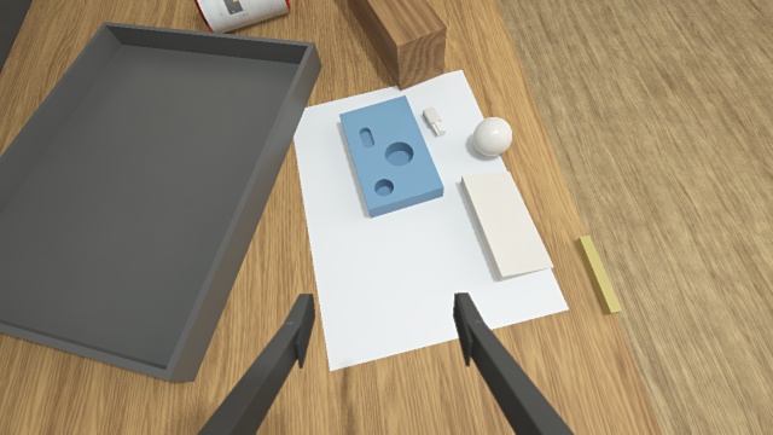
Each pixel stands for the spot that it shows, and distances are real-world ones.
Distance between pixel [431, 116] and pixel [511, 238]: 6.9 in
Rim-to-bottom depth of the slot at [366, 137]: 0.3 in
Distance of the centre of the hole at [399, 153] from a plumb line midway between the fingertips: 8.4 in
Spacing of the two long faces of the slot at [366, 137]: 0.5 in
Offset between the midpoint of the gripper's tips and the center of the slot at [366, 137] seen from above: 9.5 in
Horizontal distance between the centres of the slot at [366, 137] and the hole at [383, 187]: 2.8 in
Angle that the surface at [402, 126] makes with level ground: 0 degrees
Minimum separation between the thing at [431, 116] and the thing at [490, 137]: 1.4 in
